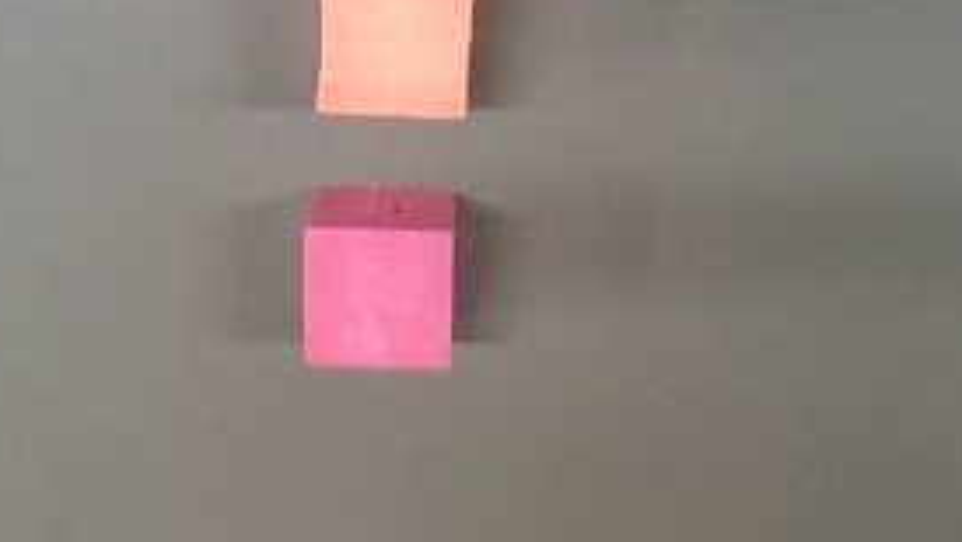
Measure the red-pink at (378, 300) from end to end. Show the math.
True size ≈ 7.4 cm
Endpoints: (376, 369), (382, 191)
Size in the image = √((382 − 376)² + (369 − 191)²) = 178 px
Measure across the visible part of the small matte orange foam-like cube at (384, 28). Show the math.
True size ≈ 5.9 cm
Endpoints: (321, 27), (475, 31)
Size in the image = √((475 − 321)² + (31 − 27)²) = 154 px
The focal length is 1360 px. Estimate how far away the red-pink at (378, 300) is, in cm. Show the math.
Depth = focal length × true size / size in the image = 1360 × 7.4 / 178 = 56.5 cm
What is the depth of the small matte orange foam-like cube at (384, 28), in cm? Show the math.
Depth = focal length × true size / size in the image = 1360 × 5.9 / 154 = 52.1 cm
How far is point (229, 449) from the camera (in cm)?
62.9
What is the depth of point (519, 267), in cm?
60.3
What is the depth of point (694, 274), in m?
0.600
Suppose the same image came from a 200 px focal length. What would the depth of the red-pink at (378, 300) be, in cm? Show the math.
Depth = focal length × true size / size in the image = 200 × 7.4 / 178 = 8.3 cm
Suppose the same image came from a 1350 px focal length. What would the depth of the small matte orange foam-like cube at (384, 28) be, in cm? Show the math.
Depth = focal length × true size / size in the image = 1350 × 5.9 / 154 = 51.7 cm
